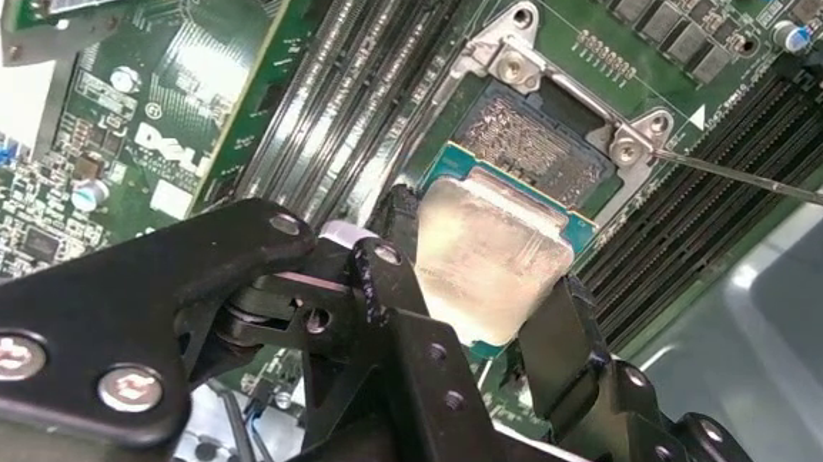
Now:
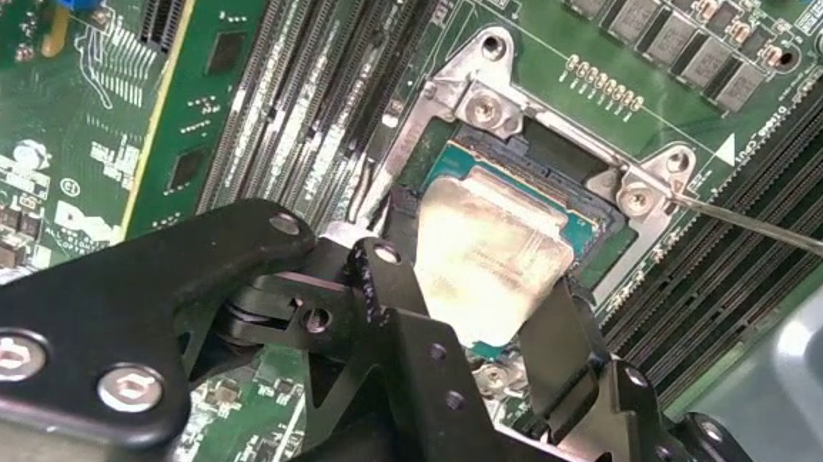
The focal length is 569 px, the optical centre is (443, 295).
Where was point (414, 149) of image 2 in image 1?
[450, 98]
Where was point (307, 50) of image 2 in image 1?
[374, 8]
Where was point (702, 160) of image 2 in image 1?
[678, 124]
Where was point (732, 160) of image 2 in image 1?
[702, 125]
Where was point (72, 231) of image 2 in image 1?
[148, 150]
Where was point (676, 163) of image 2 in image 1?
[658, 125]
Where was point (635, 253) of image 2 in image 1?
[620, 198]
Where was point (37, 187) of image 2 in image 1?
[125, 109]
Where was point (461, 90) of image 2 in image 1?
[494, 51]
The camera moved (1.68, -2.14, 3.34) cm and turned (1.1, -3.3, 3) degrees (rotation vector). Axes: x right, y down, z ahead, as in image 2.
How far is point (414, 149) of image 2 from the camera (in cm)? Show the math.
In image 1: (450, 98)
Lens distortion: small
With the camera's turn undone = (450, 98) rotated by (-1.1, 3.3, -3) degrees = (473, 109)
Shift in x = 473 − 414 = 59 px
Pixels from centre = 473 − 443 = 30 px
Depth = (focal length × move right − pixels from centre × move ahead) ÷ shift = (569 × 1.68 − 30 × 3.34) ÷ 59 = (955.92 − 100.2) ÷ 59 = 855.72 ÷ 59 = 14.5 cm
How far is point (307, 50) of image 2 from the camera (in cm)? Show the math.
In image 1: (374, 8)
Lens distortion: small
With the camera's turn undone = (374, 8) rotated by (-1.1, 3.3, -3) degrees = (393, 26)
Shift in x = 393 − 307 = 86 px
Pixels from centre = 393 − 443 = -50 px
Depth = (focal length × move right − pixels from centre × move ahead) ÷ shift = (569 × 1.68 − (-50) × 3.34) ÷ 86 = (955.92 − (-167)) ÷ 86 = 1122.92 ÷ 86 = 13.1 cm
